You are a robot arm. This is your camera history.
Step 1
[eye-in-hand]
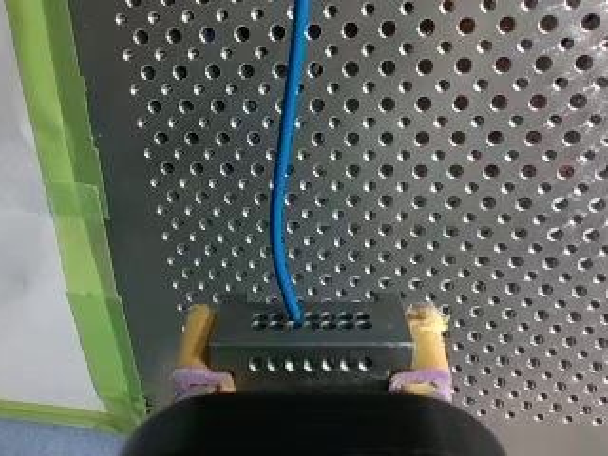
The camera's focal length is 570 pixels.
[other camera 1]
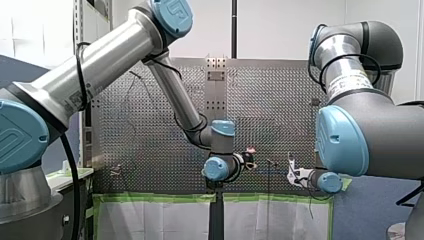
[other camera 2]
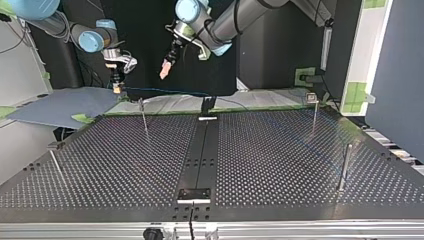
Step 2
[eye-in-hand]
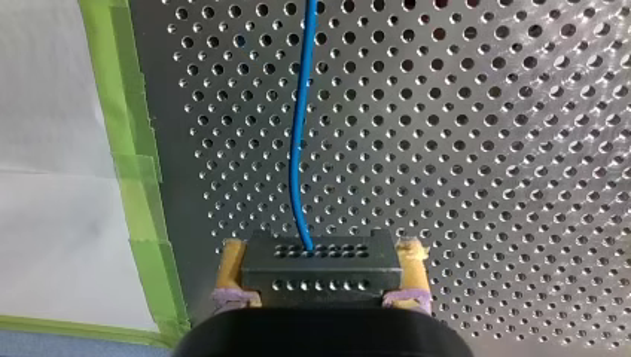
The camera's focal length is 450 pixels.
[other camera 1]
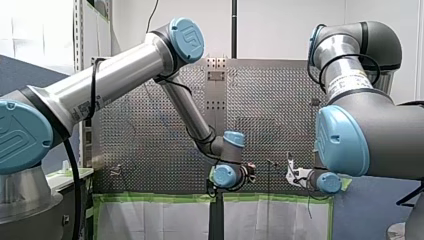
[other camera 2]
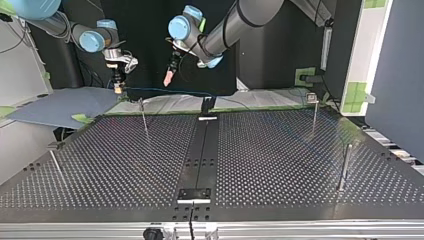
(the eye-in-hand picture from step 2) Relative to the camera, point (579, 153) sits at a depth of 32 cm.
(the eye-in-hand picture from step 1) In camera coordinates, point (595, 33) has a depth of 28 cm.
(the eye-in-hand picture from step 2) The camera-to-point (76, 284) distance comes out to 46 cm.
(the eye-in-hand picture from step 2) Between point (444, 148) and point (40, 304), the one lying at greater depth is point (40, 304).
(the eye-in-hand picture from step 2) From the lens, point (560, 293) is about 38 cm away.
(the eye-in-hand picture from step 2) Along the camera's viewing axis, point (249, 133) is 36 cm out.
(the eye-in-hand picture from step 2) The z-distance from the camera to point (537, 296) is 39 cm.
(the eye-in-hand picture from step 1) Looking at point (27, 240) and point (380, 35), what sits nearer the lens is point (380, 35).
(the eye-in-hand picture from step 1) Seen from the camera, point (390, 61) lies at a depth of 31 cm.
